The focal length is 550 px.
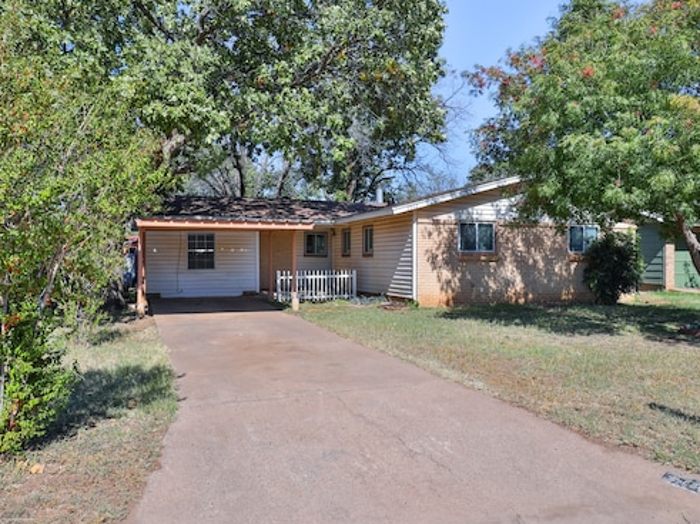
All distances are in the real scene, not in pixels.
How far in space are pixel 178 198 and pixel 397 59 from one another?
8774 mm

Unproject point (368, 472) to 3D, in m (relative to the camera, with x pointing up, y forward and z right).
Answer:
(-1.59, 4.15, 0.14)

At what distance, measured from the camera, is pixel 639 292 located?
1817 cm

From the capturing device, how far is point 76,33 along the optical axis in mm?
12305

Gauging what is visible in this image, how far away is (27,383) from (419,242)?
11.4 metres

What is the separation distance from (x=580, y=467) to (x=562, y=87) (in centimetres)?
732

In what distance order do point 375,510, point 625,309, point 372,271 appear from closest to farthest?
1. point 375,510
2. point 625,309
3. point 372,271

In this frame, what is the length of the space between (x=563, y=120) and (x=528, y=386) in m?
5.31

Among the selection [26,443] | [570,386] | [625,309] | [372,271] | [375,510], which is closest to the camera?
[375,510]

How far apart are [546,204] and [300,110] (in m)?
6.07

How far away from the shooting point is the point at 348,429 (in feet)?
16.6

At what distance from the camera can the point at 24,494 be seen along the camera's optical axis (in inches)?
147

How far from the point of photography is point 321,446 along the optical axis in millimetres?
4658

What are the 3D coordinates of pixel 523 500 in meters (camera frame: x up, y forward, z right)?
(-1.62, 3.68, 1.18)

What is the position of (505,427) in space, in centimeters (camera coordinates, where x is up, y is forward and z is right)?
(-155, 506, 145)

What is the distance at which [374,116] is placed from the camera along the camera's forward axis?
16918 millimetres

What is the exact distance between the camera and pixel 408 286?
1509cm

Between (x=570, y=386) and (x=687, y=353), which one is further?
(x=687, y=353)

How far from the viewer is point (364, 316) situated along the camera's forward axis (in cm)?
1296

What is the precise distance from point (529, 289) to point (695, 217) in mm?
7148

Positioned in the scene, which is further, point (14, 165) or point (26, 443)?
point (26, 443)

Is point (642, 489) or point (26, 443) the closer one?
point (642, 489)

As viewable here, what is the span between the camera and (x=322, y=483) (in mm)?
3959
